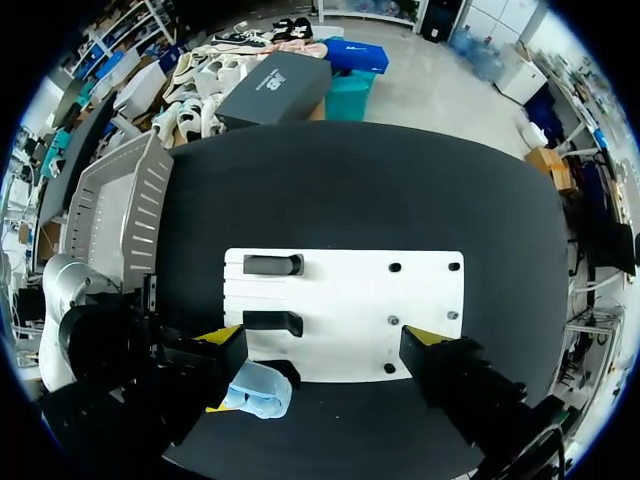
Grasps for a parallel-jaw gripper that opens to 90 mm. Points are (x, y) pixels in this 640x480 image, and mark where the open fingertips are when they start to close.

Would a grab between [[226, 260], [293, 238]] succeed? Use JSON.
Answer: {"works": false, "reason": "slips"}

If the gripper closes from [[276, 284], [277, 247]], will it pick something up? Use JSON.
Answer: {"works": true}

